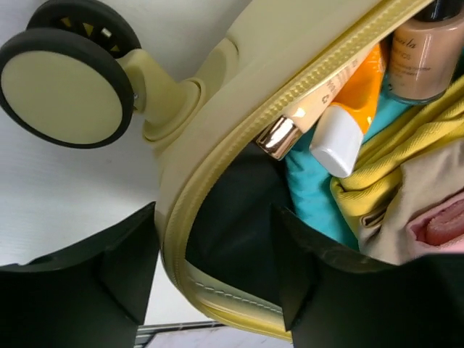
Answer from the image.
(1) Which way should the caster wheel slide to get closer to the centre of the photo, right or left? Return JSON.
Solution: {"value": "right"}
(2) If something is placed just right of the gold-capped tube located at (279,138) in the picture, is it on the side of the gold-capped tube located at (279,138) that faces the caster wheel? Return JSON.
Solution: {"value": "no"}
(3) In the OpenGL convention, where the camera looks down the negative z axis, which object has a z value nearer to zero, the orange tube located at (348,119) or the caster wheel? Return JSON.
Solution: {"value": "the caster wheel"}
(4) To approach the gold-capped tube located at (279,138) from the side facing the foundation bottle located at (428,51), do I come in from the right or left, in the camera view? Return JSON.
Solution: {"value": "right"}
